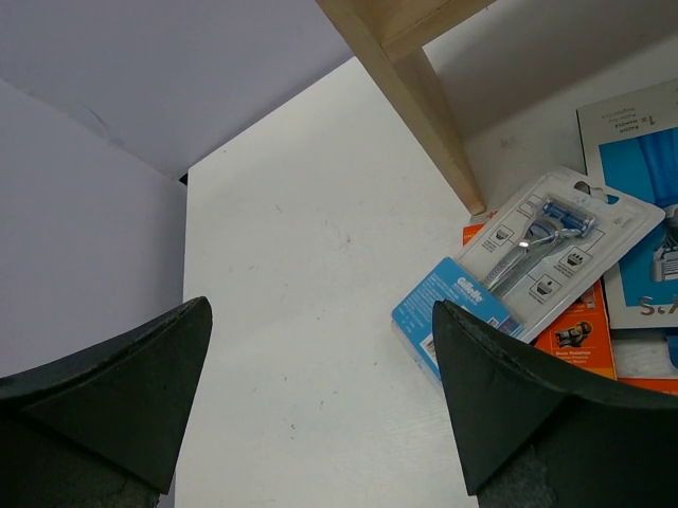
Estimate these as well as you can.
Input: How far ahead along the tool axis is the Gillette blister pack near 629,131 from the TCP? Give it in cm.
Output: 19.8 cm.
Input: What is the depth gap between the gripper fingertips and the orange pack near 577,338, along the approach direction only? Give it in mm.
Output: 55 mm.
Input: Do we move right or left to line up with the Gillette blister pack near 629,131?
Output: Right.
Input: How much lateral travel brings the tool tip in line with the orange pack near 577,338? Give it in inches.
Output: 6.5 in to the right.
